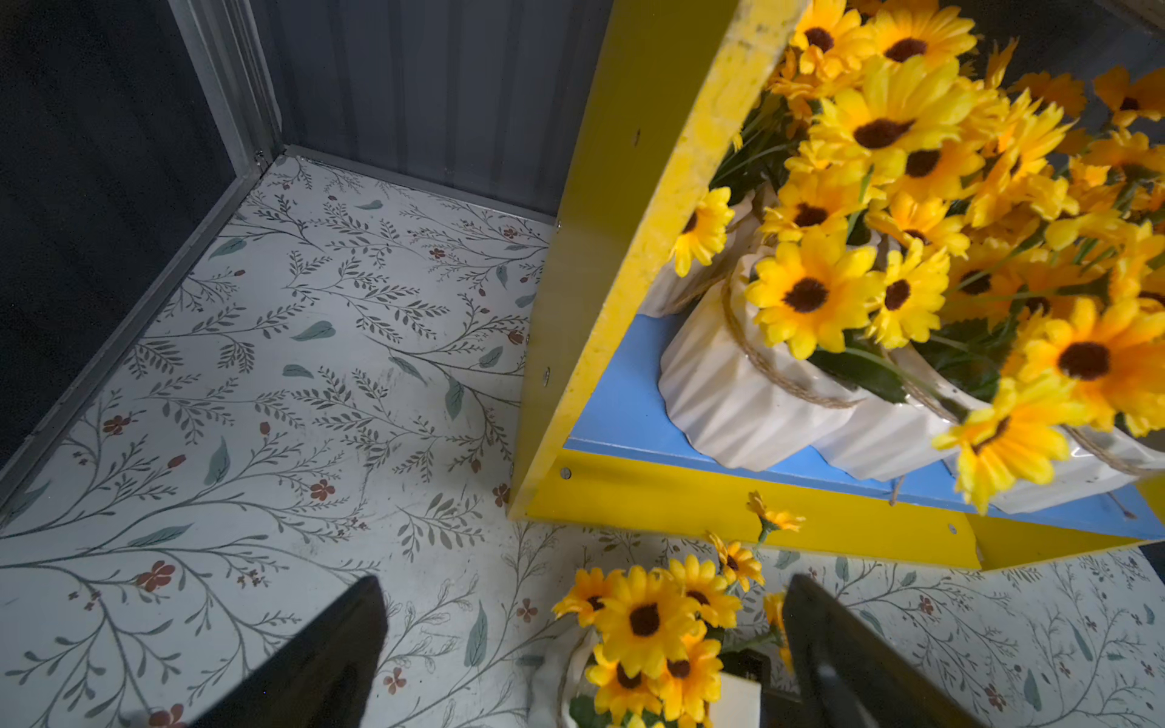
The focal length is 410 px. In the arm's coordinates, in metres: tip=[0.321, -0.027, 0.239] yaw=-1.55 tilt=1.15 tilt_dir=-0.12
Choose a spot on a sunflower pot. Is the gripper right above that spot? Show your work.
Sunflower pot: at (746, 423)
Where the gripper would land: (482, 662)
Offset right in the picture ≈ 0.095 m
Offset up in the picture ≈ 0.081 m
Picture right, in the arm's axes = (cos(yaw), sin(yaw)) = (cos(-1.55), sin(-1.55)) = (0.021, -1.000)
Picture up, in the arm's axes = (-sin(yaw), cos(yaw)) = (1.000, 0.021)
Move = offset right × picture right + offset up × picture up = 0.095 × (0.021, -1.000) + 0.081 × (1.000, 0.021) = (0.083, -0.093) m
Target = tip + move = (0.321, -0.027) + (0.083, -0.093) = (0.404, -0.120) m
Length of the move = √(0.083² + (-0.093)²) = 0.125 m
Lined up (within 0.02 m)? 0.125 ≥ 0.02, so no
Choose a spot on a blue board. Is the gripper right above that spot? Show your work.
Blue board: at (625, 426)
Where the gripper would land: (482, 662)
Offset right in the picture ≈ 0.049 m
Offset up in the picture ≈ 0.093 m
Picture right, in the arm's axes = (cos(yaw), sin(yaw)) = (cos(-1.55), sin(-1.55)) = (0.021, -1.000)
Picture up, in the arm's axes = (-sin(yaw), cos(yaw)) = (1.000, 0.021)
Move = offset right × picture right + offset up × picture up = 0.049 × (0.021, -1.000) + 0.093 × (1.000, 0.021) = (0.094, -0.047) m
Target = tip + move = (0.321, -0.027) + (0.094, -0.047) = (0.415, -0.074) m
Length of the move = √(0.094² + (-0.047)²) = 0.105 m
Lined up (within 0.02 m)? 0.105 ≥ 0.02, so no
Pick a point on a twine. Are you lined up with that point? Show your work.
Twine: at (831, 403)
Where the gripper would land: (482, 662)
Offset right in the picture ≈ 0.118 m
Offset up in the picture ≈ 0.079 m
Picture right, in the arm's axes = (cos(yaw), sin(yaw)) = (cos(-1.55), sin(-1.55)) = (0.021, -1.000)
Picture up, in the arm's axes = (-sin(yaw), cos(yaw)) = (1.000, 0.021)
Move = offset right × picture right + offset up × picture up = 0.118 × (0.021, -1.000) + 0.079 × (1.000, 0.021) = (0.081, -0.116) m
Target = tip + move = (0.321, -0.027) + (0.081, -0.116) = (0.402, -0.143) m
Length of the move = √(0.081² + (-0.116)²) = 0.141 m
Lined up (within 0.02 m)? 0.141 ≥ 0.02, so no
